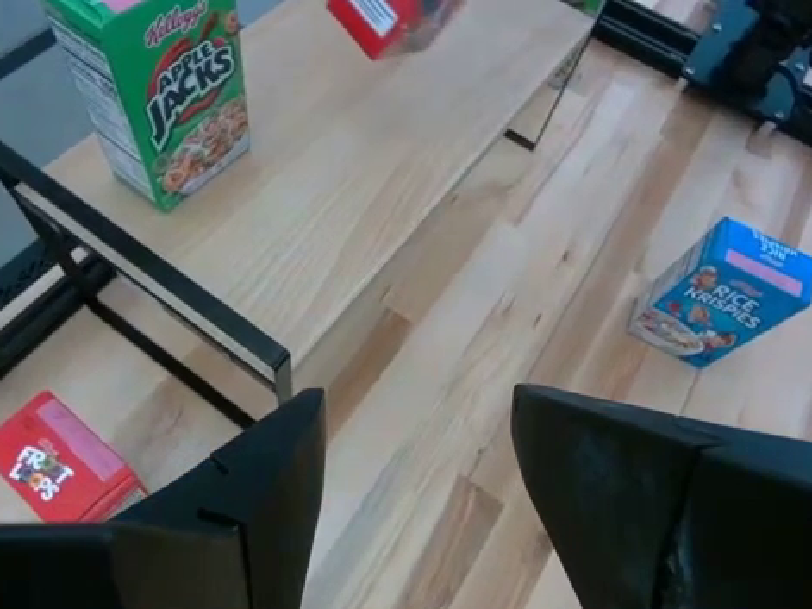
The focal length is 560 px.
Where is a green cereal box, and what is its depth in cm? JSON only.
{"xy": [152, 49], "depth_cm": 23.9}
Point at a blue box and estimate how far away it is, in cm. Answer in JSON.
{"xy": [735, 285], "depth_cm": 40.2}
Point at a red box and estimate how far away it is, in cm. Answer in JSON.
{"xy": [49, 456], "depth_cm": 27.4}
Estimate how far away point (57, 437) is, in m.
0.28
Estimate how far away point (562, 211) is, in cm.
56.0
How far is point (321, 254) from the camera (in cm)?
32.0
